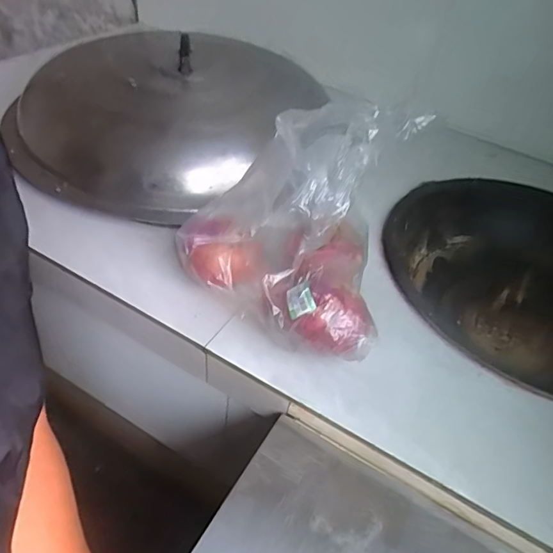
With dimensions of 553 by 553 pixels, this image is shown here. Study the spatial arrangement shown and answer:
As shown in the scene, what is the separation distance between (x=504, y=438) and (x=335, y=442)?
17.4cm

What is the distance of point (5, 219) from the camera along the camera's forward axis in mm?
195

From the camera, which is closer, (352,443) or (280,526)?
(280,526)

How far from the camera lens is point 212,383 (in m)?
0.580

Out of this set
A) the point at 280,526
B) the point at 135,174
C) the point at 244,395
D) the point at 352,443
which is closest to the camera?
the point at 280,526

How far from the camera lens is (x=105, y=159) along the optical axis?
0.643m

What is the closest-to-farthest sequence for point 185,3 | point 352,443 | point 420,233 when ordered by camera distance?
point 352,443 < point 420,233 < point 185,3

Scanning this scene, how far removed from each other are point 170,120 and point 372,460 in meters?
0.539

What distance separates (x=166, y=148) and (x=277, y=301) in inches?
12.23

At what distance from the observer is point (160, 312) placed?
567mm

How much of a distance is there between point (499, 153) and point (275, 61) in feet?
1.542

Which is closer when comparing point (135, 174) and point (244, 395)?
point (244, 395)

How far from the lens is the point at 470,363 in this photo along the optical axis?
1.847ft

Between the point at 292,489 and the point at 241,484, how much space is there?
5.0 cm

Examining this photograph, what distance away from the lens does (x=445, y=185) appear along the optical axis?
81.3 cm

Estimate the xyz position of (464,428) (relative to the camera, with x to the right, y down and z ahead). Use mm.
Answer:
(198, 161, 502)

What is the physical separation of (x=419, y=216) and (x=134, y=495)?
96.8cm

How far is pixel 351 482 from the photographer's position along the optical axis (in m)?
0.479

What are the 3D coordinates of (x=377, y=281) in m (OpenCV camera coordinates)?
(0.137, 0.007, 0.648)

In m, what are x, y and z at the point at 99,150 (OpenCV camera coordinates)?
(-0.242, -0.173, 0.651)

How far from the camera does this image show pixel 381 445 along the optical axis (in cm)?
47.7

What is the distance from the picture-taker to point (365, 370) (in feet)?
1.811
